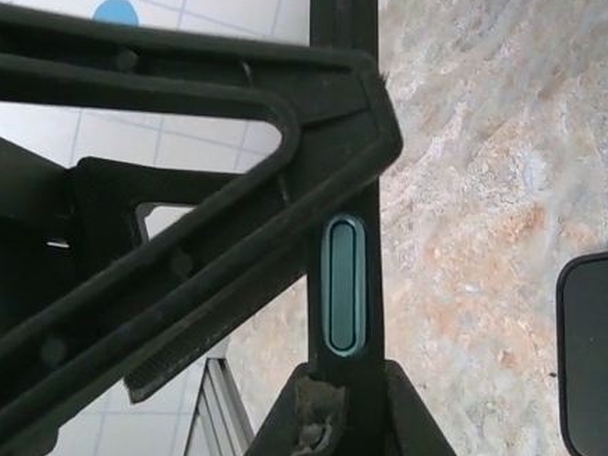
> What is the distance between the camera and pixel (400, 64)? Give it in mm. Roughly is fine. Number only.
371
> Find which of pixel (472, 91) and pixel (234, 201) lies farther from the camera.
pixel (472, 91)
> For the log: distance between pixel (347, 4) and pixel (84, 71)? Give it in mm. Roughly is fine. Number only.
38
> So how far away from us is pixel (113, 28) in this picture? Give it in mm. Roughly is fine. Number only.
64
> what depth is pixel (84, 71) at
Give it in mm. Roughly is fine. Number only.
62
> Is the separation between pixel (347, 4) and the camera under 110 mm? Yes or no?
Yes
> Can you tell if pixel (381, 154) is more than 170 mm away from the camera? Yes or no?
No
